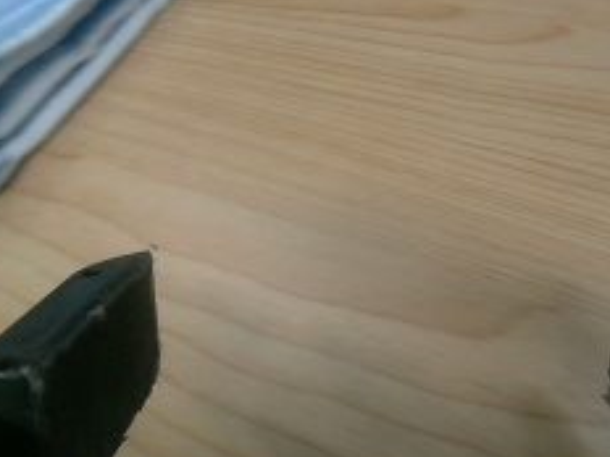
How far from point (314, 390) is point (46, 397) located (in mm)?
69

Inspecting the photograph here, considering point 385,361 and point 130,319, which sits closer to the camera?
point 130,319

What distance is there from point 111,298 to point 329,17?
0.475 feet

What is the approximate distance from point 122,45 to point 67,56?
0.063 feet

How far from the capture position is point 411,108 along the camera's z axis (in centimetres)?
16.7

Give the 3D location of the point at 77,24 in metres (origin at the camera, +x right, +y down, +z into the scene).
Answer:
(-0.075, -0.067, 0.194)

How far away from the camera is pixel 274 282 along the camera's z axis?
0.461ft

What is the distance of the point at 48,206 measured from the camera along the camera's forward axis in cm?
16.5

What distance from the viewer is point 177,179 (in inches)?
6.46

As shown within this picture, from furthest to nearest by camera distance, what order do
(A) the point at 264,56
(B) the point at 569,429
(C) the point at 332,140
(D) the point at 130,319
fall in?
1. (A) the point at 264,56
2. (C) the point at 332,140
3. (B) the point at 569,429
4. (D) the point at 130,319

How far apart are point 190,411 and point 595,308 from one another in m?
0.093

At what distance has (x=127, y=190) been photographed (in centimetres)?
16.4

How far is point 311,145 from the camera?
0.539 feet

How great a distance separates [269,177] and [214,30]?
7.1 centimetres

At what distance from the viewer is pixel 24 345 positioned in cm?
6.8

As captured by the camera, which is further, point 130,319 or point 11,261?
point 11,261

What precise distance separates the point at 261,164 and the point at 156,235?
3.5 centimetres

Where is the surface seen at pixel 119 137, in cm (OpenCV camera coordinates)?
(-5.6, -2.7, 17.7)

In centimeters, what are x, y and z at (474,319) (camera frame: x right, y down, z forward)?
(3.9, 2.1, 12.7)

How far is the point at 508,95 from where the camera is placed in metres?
0.165

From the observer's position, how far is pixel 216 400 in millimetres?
125

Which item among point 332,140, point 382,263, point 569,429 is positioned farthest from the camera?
point 332,140

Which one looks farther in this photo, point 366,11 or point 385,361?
point 366,11
